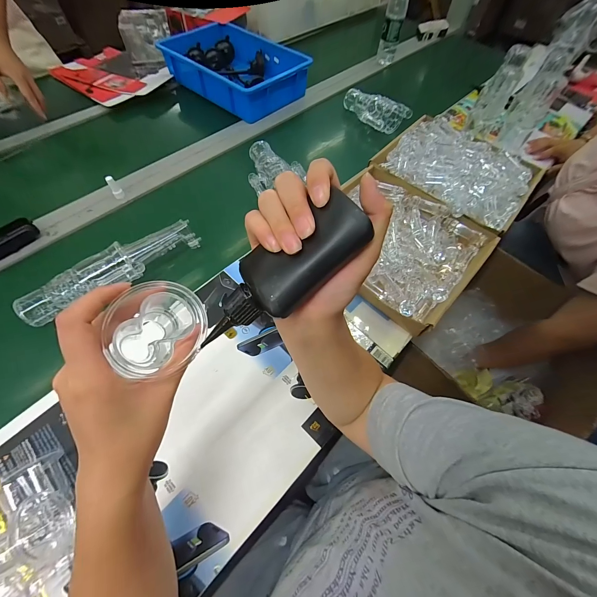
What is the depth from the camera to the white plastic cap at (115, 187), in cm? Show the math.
Opposite edges: (105, 176), (123, 198)
True size parallel to the image plane ≈ 6.3 cm
Size in pixels = √((123 − 105)² + (198 − 176)²) = 28 px
Focal length ≈ 270 px
Depth = focal length × true size / size in pixels = 270 × 6.3 / 28 = 60.8 cm
